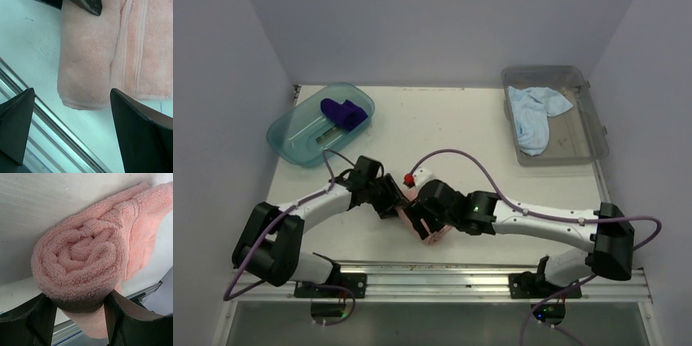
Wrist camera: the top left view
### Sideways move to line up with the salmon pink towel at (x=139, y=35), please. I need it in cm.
10.0 cm right.

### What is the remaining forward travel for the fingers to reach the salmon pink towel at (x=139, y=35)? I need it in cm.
12.3 cm.

